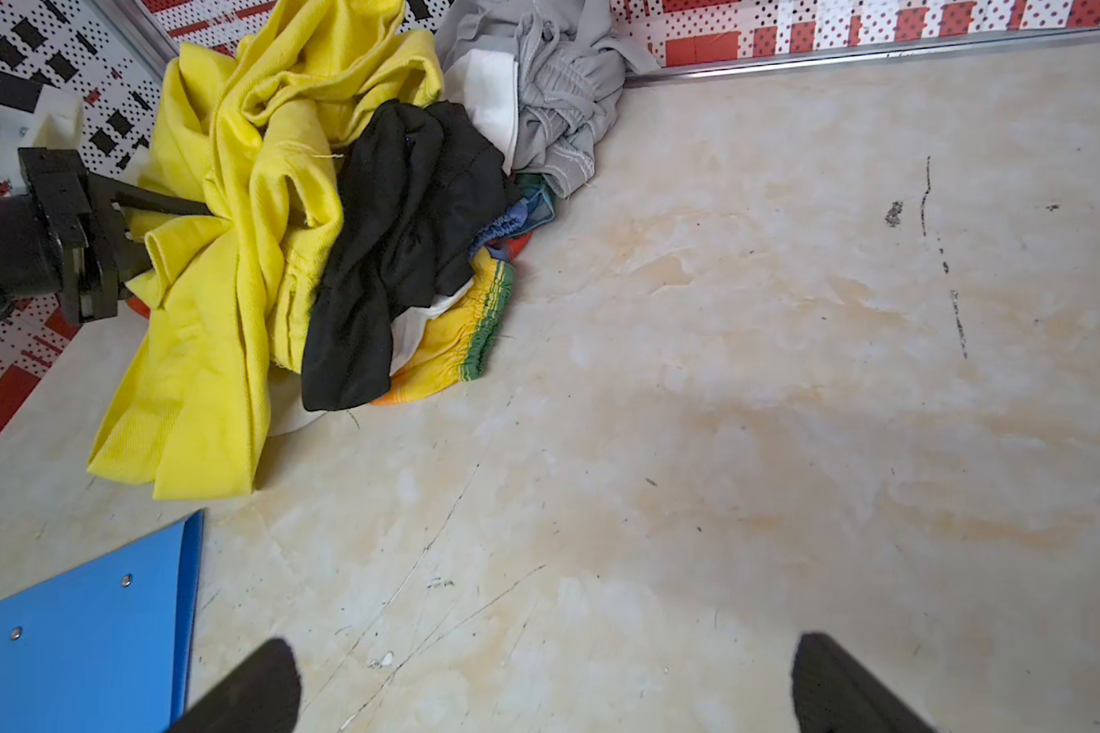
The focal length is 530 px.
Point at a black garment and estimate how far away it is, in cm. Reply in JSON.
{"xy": [391, 251], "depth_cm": 34.8}
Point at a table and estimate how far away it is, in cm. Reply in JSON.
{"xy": [851, 398], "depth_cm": 28.4}
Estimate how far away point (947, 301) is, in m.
0.29
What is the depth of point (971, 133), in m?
0.35
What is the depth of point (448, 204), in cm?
36.5
